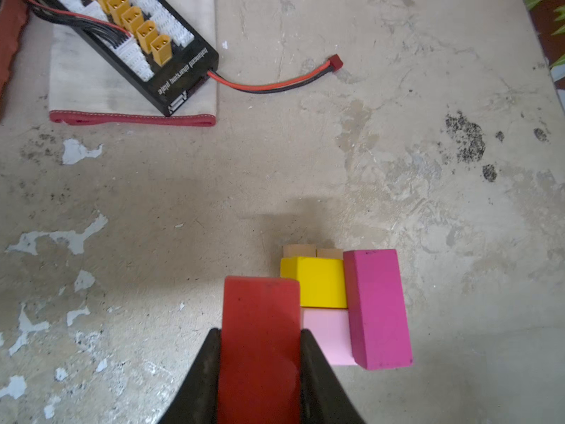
[request] To pass between the magenta block at pixel x=377, y=311 and the red block at pixel x=259, y=377 without going around either, which side of the red block at pixel x=259, y=377 should the fingers skim past, left or right?
[reply] right
[request] Pulling the magenta block at pixel x=377, y=311 toward the side edge of the photo it's closest to: right or left?
[reply] right
[request] Making a collage where they overlap and the real depth order is kept, which of the painted yellow block at pixel x=318, y=272 or the red block at pixel x=259, y=377 goes in front?
[reply] the red block
